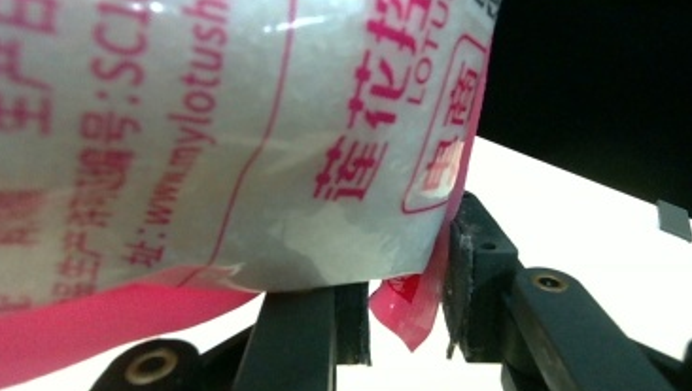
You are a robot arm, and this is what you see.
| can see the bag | Y |
